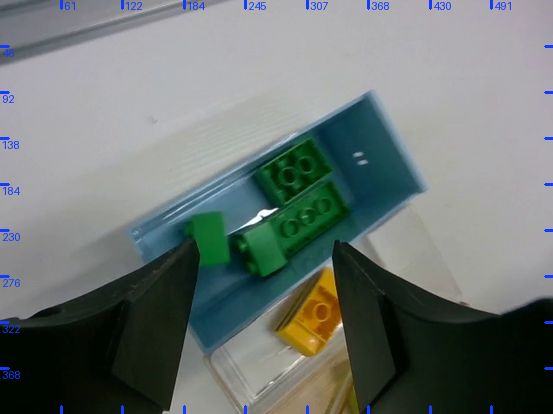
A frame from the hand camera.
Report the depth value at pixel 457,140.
33.0 cm

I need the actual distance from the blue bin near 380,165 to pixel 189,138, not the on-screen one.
13.9 cm

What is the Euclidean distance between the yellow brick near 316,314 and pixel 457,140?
22.6 cm

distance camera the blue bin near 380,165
23.6 cm

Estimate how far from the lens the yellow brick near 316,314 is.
23.8 cm

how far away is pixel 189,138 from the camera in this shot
24.7 cm

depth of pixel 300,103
27.9 cm

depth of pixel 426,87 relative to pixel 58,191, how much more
10.7 cm

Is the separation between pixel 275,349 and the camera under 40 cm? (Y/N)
Y

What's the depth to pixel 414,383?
6.5 cm

